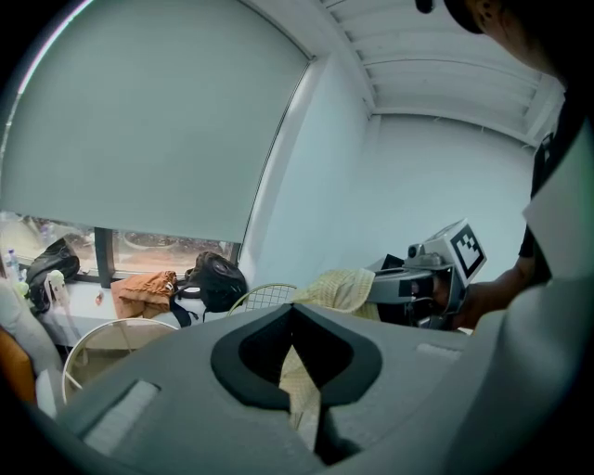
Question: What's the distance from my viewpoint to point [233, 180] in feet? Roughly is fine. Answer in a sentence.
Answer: Its depth is about 3 feet.

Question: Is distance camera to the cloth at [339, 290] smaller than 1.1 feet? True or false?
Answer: True

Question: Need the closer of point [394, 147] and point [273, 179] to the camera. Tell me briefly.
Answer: Looks like point [273, 179].

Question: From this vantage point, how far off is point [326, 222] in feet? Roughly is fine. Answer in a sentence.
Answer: I'd say 4 feet.

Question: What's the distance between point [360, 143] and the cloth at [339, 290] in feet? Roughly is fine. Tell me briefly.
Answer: Close to 6 feet.

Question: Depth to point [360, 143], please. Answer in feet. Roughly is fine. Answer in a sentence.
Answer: Its depth is about 5 feet.

